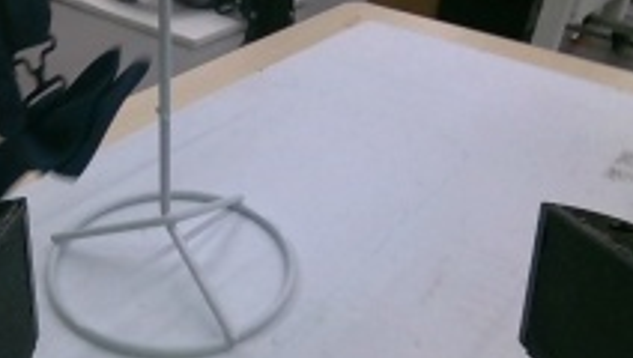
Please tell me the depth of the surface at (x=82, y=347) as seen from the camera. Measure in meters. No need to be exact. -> I'd say 0.29 m.
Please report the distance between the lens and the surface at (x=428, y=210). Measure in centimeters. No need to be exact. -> I'd say 43 cm.
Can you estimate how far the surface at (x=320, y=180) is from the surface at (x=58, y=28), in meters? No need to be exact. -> Roughly 2.23 m in a straight line.
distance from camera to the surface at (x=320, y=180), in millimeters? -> That's 442 mm.
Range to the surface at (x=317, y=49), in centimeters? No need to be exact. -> I'd estimate 64 cm.
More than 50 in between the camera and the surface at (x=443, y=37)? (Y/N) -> N
